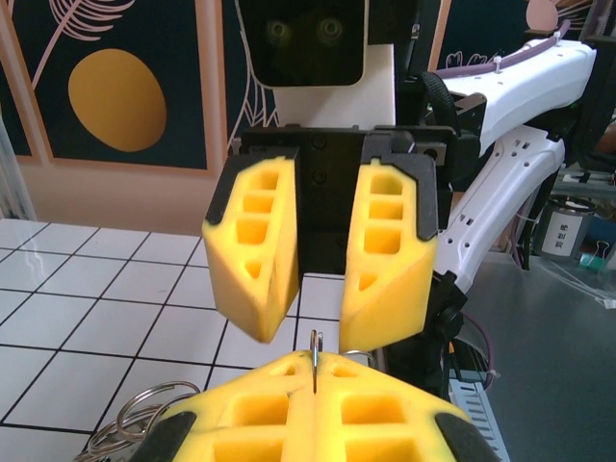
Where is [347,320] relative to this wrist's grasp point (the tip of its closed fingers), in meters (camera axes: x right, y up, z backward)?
(0.009, 0.012, -0.003)

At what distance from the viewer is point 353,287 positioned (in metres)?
0.10

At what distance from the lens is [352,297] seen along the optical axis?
0.326 ft

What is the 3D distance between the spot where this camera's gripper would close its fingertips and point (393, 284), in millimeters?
31

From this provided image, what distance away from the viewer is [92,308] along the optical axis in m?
0.55

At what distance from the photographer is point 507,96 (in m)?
0.31

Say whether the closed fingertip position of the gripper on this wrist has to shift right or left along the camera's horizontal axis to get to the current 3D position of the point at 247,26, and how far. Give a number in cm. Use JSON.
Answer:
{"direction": "left", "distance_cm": 2.2}

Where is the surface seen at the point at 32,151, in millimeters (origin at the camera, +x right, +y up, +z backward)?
(-540, 161, -743)

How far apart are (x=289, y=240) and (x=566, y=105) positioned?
384 mm

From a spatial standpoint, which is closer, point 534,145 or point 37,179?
point 534,145

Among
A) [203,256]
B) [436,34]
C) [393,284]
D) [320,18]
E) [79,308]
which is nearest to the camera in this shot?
[393,284]

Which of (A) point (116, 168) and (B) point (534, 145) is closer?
(B) point (534, 145)

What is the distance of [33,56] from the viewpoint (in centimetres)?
65.4

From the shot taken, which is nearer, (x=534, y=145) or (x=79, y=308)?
(x=534, y=145)

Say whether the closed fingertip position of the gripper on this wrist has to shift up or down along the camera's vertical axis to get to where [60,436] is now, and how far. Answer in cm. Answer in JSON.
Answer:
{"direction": "down", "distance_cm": 17.6}

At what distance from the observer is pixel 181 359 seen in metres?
0.48

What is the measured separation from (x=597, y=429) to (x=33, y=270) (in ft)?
2.67

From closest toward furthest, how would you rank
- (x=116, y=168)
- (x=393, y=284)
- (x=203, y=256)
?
(x=393, y=284) → (x=203, y=256) → (x=116, y=168)

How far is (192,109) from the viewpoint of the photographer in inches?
26.84

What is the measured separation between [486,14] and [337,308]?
1.649ft

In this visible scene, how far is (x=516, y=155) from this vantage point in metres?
0.41

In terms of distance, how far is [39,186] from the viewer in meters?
0.78

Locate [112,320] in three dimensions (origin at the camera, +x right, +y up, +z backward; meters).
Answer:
(-0.273, -0.123, -0.531)

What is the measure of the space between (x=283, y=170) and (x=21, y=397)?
1.554 feet

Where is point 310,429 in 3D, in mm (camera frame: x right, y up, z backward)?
(1, -31, -60)

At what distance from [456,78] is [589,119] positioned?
0.18m

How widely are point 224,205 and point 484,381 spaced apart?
48.2 cm
